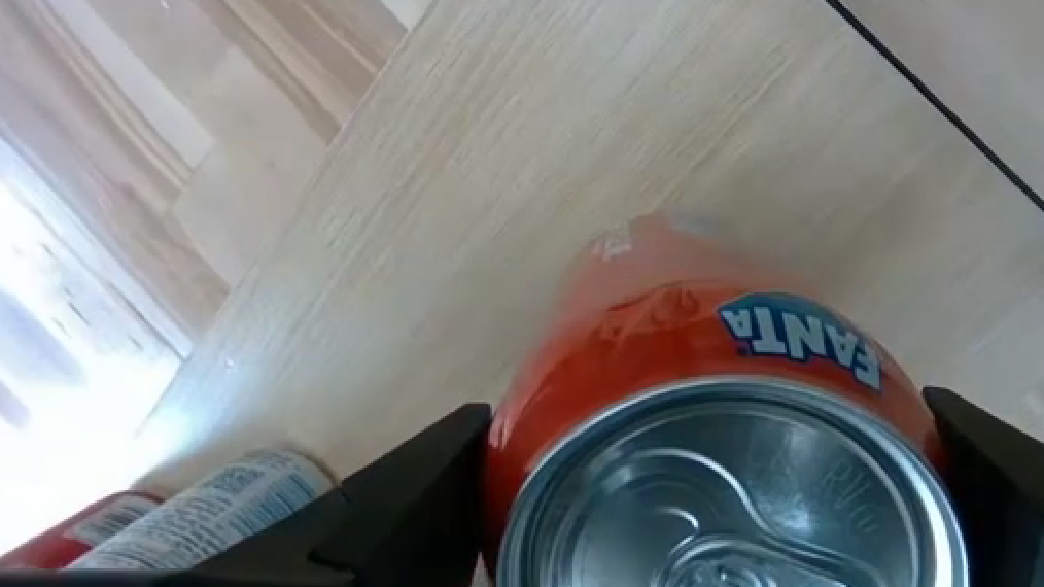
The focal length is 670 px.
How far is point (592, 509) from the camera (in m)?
0.076
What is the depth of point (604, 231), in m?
0.193
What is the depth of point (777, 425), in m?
0.073
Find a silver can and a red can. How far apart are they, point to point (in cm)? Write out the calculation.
Silver can: pixel (734, 542), depth ≈ 7.5 cm
Red can: pixel (68, 532), depth ≈ 22.1 cm
Gap in the image plane ≈ 19.7 cm
Depth gap = 22.1 - 7.5 = 14.6 cm
Straight-line distance = √(gap in the image plane² + depth gap²) = √(19.7² + 14.6²) = 24.5 cm
